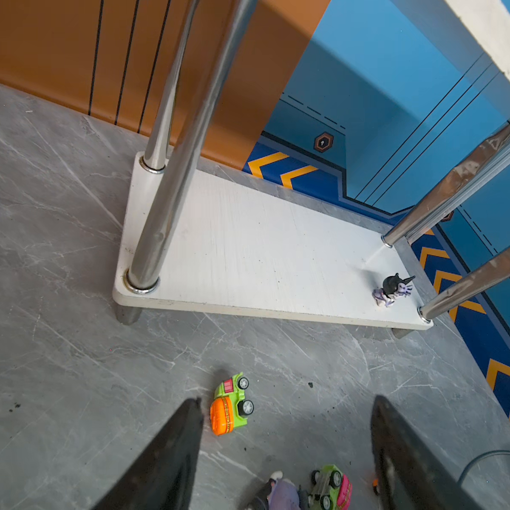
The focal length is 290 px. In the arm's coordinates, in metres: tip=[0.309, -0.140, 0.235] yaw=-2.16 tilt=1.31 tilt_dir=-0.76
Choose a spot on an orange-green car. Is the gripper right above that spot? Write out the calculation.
Orange-green car: at (230, 404)
Spot straight below the gripper: (130, 503)
Error right in the image ≈ 0.063 m
Error up in the image ≈ 0.072 m
Image right, in the arm's axes = (cos(yaw), sin(yaw)) = (cos(-2.16), sin(-2.16)) = (-0.556, -0.831)
Image up, in the arm's axes = (-sin(yaw), cos(yaw)) = (0.831, -0.556)
Move = error right × image right + error up × image up = 0.063 × (-0.556, -0.831) + 0.072 × (0.831, -0.556) = (0.025, -0.092) m
New position = tip + move = (0.309, -0.140) + (0.025, -0.092) = (0.334, -0.232) m
Distance to move = √(0.025² + (-0.092)²) = 0.095 m
Lined up (within 0.02 m)? 0.095 ≥ 0.02, so no
